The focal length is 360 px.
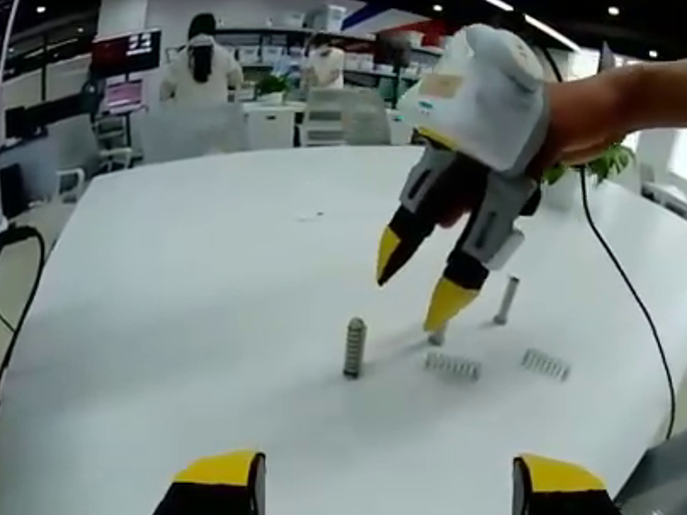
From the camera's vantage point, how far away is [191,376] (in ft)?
0.945

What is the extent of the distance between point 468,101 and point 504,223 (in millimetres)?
85

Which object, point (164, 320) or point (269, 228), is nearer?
point (164, 320)

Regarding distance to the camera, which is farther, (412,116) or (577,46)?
(577,46)

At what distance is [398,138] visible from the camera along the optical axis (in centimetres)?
334.5

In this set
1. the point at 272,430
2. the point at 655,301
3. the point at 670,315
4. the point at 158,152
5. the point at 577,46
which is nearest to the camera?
the point at 272,430

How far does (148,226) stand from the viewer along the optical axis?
569 millimetres

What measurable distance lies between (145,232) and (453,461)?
0.566 m

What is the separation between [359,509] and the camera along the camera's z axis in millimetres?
192

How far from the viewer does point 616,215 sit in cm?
93.5

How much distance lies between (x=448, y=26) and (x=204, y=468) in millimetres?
6805

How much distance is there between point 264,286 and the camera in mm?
422

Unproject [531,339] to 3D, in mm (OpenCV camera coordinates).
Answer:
(209, 89, 356)

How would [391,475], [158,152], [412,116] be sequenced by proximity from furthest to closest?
[158,152], [391,475], [412,116]

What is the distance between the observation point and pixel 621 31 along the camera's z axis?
343.5 cm

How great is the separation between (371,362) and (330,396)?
0.186ft

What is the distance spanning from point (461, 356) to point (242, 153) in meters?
0.978

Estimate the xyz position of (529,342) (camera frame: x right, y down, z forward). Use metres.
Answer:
(0.205, 0.092, 0.352)

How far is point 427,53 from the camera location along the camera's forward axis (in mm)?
5027

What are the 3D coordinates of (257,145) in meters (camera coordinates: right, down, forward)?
(-0.754, -0.967, 2.944)

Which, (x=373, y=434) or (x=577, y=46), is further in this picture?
(x=577, y=46)

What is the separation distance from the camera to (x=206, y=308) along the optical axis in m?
0.378

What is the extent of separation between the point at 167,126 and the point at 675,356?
147.7 centimetres
